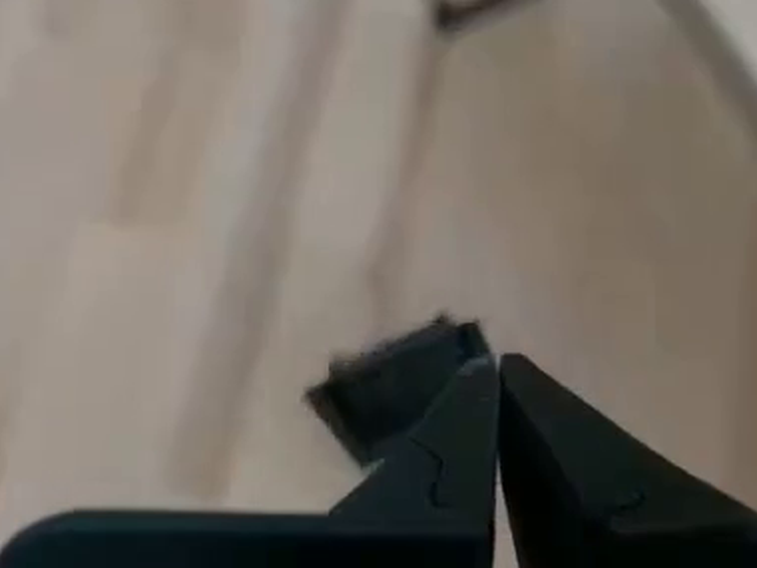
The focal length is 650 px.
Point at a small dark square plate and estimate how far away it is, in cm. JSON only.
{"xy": [397, 377], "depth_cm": 25.2}
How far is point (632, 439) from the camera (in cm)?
7.5
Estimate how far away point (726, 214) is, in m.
0.269
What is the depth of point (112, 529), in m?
0.036
